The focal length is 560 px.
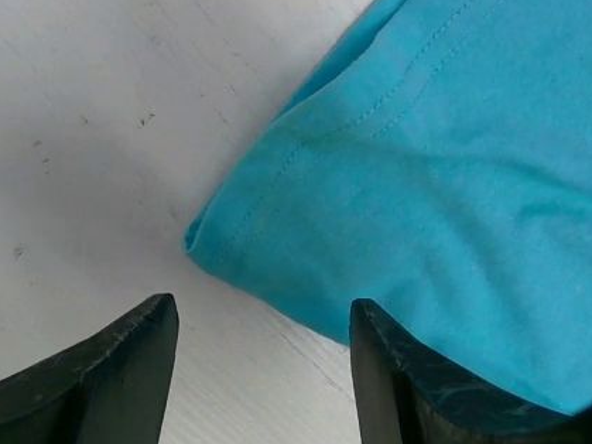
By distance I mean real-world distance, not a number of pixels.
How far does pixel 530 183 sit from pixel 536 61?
0.033 metres

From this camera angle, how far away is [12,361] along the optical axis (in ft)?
0.585

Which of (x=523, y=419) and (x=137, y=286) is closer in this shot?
(x=523, y=419)

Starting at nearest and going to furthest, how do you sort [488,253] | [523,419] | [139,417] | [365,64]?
[523,419], [139,417], [365,64], [488,253]

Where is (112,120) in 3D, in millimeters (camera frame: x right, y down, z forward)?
(-51, -28, 154)

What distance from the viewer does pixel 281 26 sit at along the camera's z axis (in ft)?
0.479

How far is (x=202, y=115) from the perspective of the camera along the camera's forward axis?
0.153 metres

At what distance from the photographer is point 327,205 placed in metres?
0.159

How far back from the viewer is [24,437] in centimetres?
6.2

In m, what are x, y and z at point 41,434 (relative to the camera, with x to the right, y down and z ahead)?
(-0.032, 0.027, 0.067)

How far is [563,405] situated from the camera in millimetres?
180

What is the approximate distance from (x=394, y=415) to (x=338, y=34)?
0.099 meters

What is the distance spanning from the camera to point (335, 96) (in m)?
0.143

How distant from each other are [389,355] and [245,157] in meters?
0.076

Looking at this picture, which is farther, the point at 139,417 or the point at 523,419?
the point at 139,417

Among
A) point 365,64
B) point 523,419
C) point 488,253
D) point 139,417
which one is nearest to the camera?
point 523,419

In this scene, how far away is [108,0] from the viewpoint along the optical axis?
0.144m

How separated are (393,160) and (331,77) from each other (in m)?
0.028

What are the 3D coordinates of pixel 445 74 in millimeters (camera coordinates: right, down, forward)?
(39, -38, 147)

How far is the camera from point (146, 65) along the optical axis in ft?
0.490

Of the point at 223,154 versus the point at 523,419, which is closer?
the point at 523,419

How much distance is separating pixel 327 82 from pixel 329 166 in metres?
0.022

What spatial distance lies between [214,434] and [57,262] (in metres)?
0.078
